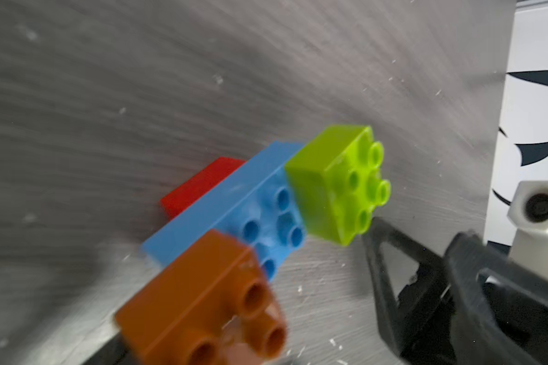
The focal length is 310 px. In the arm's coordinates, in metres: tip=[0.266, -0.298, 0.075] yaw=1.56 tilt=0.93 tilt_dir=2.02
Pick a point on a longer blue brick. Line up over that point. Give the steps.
Longer blue brick: pixel (248, 207)
Going straight down, the gripper lands at: (195, 273)
Offset right in the image: about -0.003 m
Offset up in the image: about 0.034 m
Image right, in the arm's axes = (cos(yaw), sin(yaw)) = (cos(1.56), sin(1.56)) = (0.011, 1.000)
Image up, in the arm's axes = (-sin(yaw), cos(yaw)) = (-1.000, 0.011)
Move = offset right * image right + offset up * image up = -0.003 * (0.011, 1.000) + 0.034 * (-1.000, 0.011) = (-0.034, -0.003) m
Target = tip + move = (0.266, -0.298) + (-0.034, -0.003) = (0.232, -0.301) m
Length of the move = sqrt((-0.034)^2 + (-0.003)^2) = 0.034 m
Lined up to begin with (within 0.02 m)? 0.034 >= 0.02, so no
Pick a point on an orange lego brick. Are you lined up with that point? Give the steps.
Orange lego brick: pixel (201, 325)
Going straight down, the gripper lands at: (195, 273)
Offset right in the image: about -0.033 m
Offset up in the image: about 0.018 m (measured parallel to the ground, though from here the point appears below the landing spot)
Image right, in the arm's axes = (cos(yaw), sin(yaw)) = (cos(1.56), sin(1.56)) = (0.011, 1.000)
Image up, in the arm's axes = (-sin(yaw), cos(yaw)) = (-1.000, 0.011)
Move = offset right * image right + offset up * image up = -0.033 * (0.011, 1.000) + 0.018 * (-1.000, 0.011) = (-0.018, -0.033) m
Target = tip + move = (0.266, -0.298) + (-0.018, -0.033) = (0.248, -0.331) m
Length of the move = sqrt((-0.018)^2 + (-0.033)^2) = 0.038 m
Lined up (within 0.02 m)? 0.038 >= 0.02, so no
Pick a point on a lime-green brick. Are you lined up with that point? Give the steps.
Lime-green brick: pixel (338, 184)
Going straight down, the gripper lands at: (195, 273)
Offset right in the image: about 0.019 m
Offset up in the image: about 0.040 m
Image right, in the arm's axes = (cos(yaw), sin(yaw)) = (cos(1.56), sin(1.56)) = (0.011, 1.000)
Image up, in the arm's axes = (-sin(yaw), cos(yaw)) = (-1.000, 0.011)
Move = offset right * image right + offset up * image up = 0.019 * (0.011, 1.000) + 0.040 * (-1.000, 0.011) = (-0.040, 0.019) m
Target = tip + move = (0.266, -0.298) + (-0.040, 0.019) = (0.226, -0.279) m
Length of the move = sqrt((-0.040)^2 + 0.019^2) = 0.044 m
Lined up (within 0.02 m)? 0.044 >= 0.02, so no
